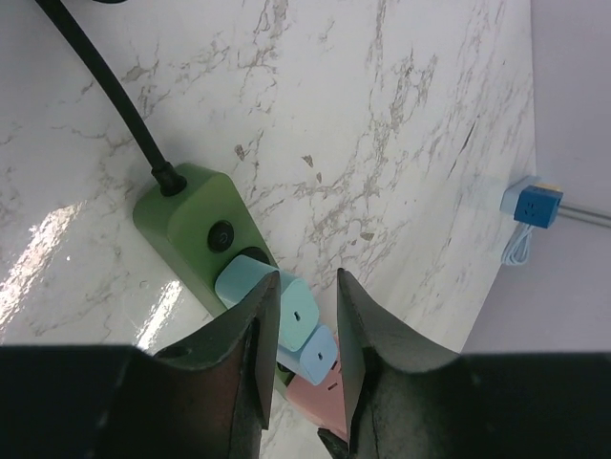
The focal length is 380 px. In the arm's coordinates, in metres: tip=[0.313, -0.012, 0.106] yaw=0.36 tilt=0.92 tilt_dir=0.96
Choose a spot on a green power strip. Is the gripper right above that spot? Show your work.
Green power strip: at (202, 227)
Spot straight below the gripper: (217, 235)
Gap right in the picture ~ -0.006 m
Gap up in the picture ~ 0.006 m
Picture right, in the arm's axes = (cos(yaw), sin(yaw)) = (cos(0.36), sin(0.36)) = (0.936, 0.352)
Picture up, in the arm's axes = (-sin(yaw), cos(yaw)) = (-0.352, 0.936)
Move = gap right * picture right + gap up * picture up = -0.006 * (0.936, 0.352) + 0.006 * (-0.352, 0.936) = (-0.008, 0.004) m
New position = tip + move = (0.313, -0.012) + (-0.008, 0.004) = (0.305, -0.008) m
Distance to move = sqrt((-0.008)**2 + 0.004**2) = 0.009 m
Lined up (within 0.02 m)? 0.009 < 0.02, so yes
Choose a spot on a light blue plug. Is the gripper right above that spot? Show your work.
Light blue plug: at (312, 362)
Spot straight below the gripper: (217, 235)
Gap right in the picture ~ 0.031 m
Gap up in the picture ~ -0.081 m
Picture right, in the arm's axes = (cos(yaw), sin(yaw)) = (cos(0.36), sin(0.36)) = (0.936, 0.352)
Picture up, in the arm's axes = (-sin(yaw), cos(yaw)) = (-0.352, 0.936)
Move = gap right * picture right + gap up * picture up = 0.031 * (0.936, 0.352) + (-0.081) * (-0.352, 0.936) = (0.058, -0.065) m
New position = tip + move = (0.313, -0.012) + (0.058, -0.065) = (0.371, -0.077) m
Distance to move = sqrt(0.058**2 + (-0.065)**2) = 0.087 m
Lined up (within 0.02 m)? 0.087 >= 0.02, so no
